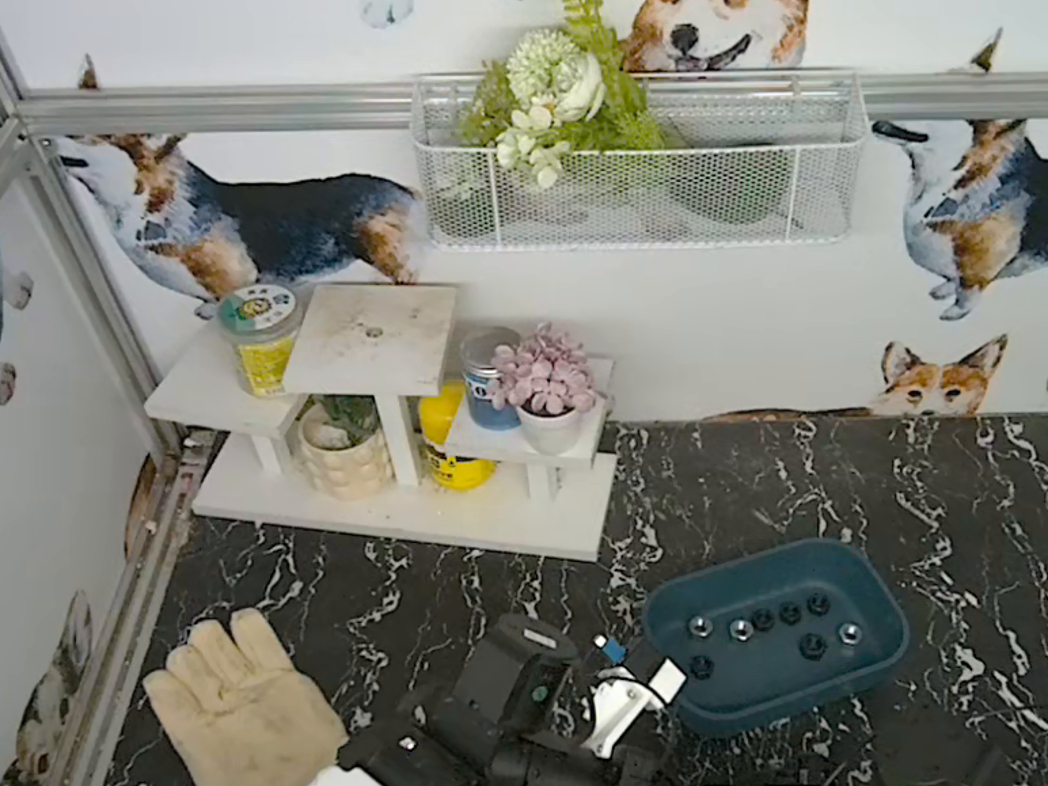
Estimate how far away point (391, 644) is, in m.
1.050
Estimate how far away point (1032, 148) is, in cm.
101.7
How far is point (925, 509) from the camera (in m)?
1.159
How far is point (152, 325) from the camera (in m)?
1.127
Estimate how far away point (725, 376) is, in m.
1.234
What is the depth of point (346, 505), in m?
1.138
